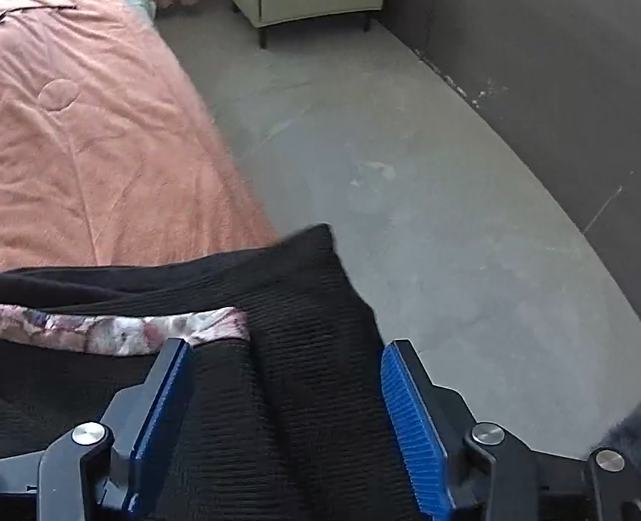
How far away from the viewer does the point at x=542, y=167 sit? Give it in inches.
About 46.7 inches from the camera.

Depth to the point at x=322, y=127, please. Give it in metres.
1.156 metres, roughly.

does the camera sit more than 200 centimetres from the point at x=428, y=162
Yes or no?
No.

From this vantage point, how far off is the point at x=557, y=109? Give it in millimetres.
It's 1048 millimetres away.

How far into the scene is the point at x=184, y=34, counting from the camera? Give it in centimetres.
Depth: 137.7 centimetres.

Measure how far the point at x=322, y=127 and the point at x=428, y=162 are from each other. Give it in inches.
approx 11.6 inches

